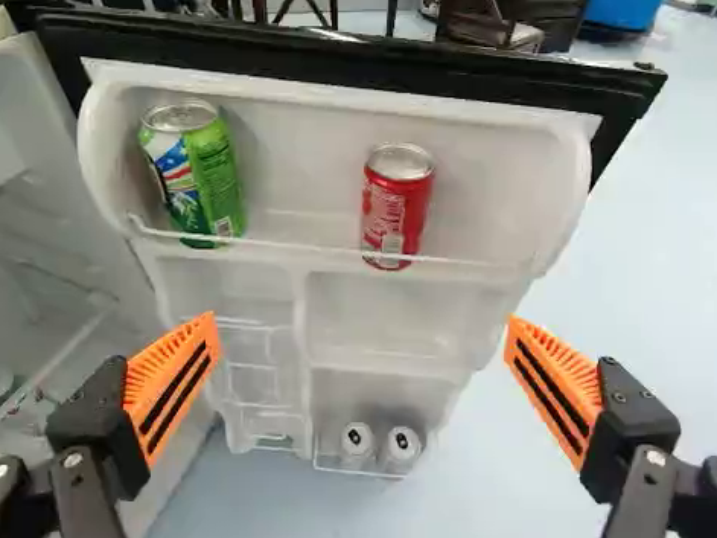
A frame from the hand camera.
### What's the overall length of the red can at pixel (396, 204)?
Options: 6.4 cm | 10.9 cm
10.9 cm

### closer to camera: the swung-out fridge door or the green can at pixel (201, 171)?
Options: the swung-out fridge door | the green can
the green can

### What does the red can at pixel (396, 204) measure across?
Options: 9.5 cm | 17.5 cm | 2.8 cm | 5.1 cm
5.1 cm

